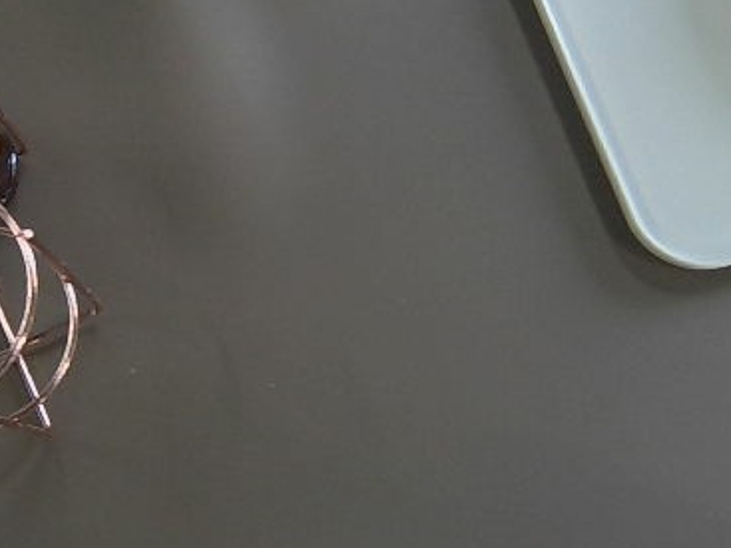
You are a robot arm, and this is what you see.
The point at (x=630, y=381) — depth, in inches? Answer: Around 17.2 in.
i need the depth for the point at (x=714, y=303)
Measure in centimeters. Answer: 44.9 cm or so.
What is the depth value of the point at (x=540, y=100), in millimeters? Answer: It's about 470 mm away.
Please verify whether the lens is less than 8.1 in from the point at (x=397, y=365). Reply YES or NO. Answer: NO
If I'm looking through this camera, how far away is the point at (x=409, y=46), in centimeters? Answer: The camera is 47.3 cm from the point at (x=409, y=46).
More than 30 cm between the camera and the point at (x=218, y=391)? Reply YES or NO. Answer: YES
